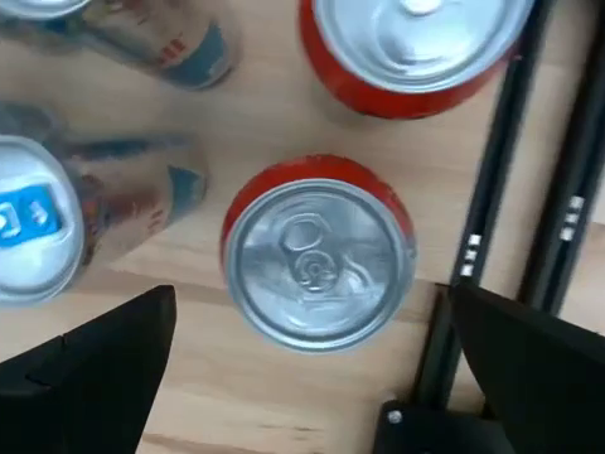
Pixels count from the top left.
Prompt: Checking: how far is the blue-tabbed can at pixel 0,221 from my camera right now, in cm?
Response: Looks like 11.3 cm.

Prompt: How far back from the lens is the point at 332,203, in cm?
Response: Maybe 12.0 cm.

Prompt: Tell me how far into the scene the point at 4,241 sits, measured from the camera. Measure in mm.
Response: Approximately 115 mm.

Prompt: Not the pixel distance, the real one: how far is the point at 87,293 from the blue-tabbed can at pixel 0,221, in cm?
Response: About 22.4 cm apart.

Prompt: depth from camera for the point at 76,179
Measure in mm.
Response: 114 mm, roughly.

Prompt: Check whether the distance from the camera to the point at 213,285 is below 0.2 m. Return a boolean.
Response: False

